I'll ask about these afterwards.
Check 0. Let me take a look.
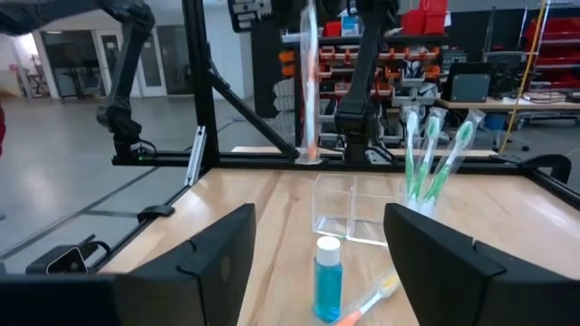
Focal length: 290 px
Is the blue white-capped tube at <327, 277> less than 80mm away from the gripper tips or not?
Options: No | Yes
No

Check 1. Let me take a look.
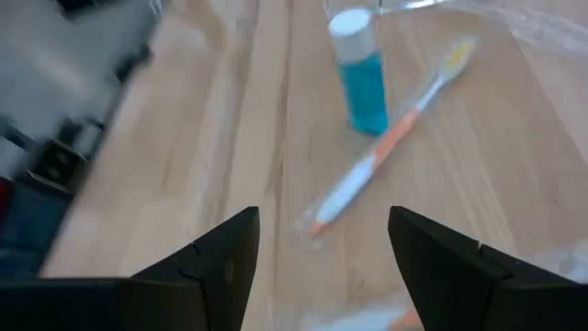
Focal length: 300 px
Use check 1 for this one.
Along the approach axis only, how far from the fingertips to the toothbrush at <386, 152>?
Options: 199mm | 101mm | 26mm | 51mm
101mm

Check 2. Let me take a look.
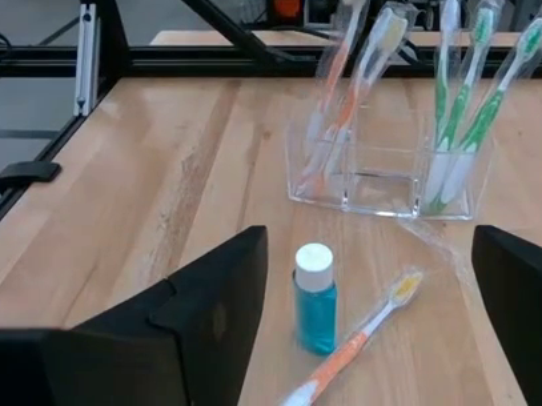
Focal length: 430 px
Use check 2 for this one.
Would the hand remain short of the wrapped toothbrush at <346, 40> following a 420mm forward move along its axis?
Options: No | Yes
No

